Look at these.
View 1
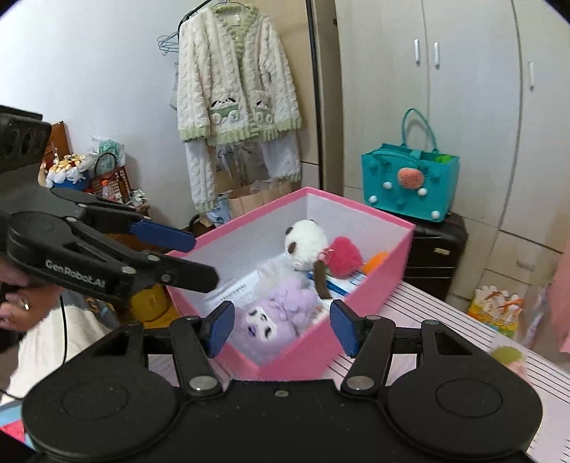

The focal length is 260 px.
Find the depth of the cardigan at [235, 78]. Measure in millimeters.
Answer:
924 mm
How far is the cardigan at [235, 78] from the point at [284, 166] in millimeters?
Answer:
535 mm
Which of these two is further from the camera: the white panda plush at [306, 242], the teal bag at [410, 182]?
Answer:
the teal bag
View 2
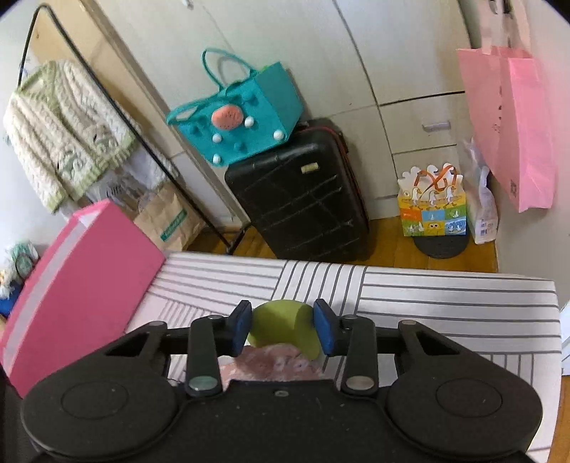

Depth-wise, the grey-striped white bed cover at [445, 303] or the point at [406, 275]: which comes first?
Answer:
the grey-striped white bed cover at [445, 303]
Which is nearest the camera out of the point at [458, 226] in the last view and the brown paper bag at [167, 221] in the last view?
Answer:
the point at [458, 226] in the last view
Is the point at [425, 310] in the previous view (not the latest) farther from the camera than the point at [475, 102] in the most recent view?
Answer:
no
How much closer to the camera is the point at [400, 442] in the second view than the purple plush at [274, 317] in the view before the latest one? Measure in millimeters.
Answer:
271 mm
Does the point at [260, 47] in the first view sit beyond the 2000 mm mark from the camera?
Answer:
no
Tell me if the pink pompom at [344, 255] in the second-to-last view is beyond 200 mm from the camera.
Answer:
yes
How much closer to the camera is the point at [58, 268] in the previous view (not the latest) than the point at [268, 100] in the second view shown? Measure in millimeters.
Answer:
510 mm
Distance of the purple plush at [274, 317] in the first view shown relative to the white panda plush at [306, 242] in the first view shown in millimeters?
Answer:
141 mm
